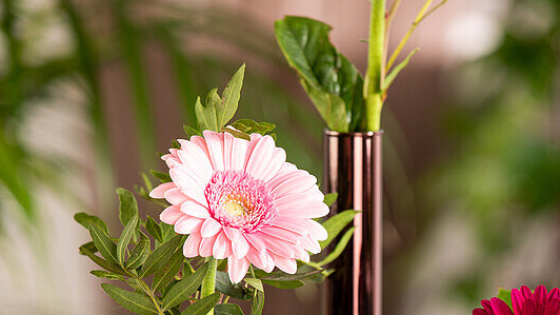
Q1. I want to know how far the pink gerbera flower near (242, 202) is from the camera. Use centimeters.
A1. 95.9

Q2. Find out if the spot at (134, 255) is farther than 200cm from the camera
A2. No

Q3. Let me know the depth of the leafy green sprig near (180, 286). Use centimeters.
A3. 96.7

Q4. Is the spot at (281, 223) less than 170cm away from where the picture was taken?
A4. Yes

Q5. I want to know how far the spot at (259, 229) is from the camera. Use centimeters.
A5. 95.7

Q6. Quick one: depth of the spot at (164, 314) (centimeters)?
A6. 98.4

